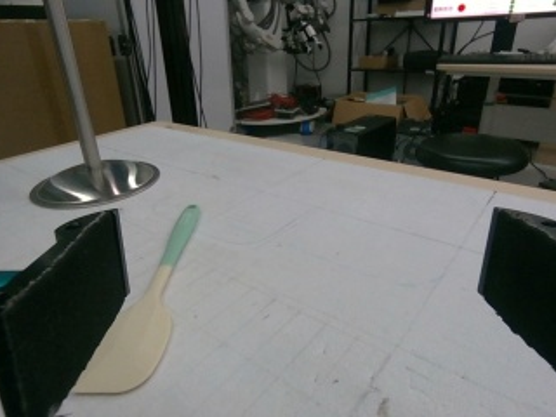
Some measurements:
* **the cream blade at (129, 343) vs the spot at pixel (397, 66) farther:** the spot at pixel (397, 66)
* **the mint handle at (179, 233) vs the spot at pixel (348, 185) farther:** the spot at pixel (348, 185)
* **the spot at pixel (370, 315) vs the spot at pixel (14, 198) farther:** the spot at pixel (14, 198)
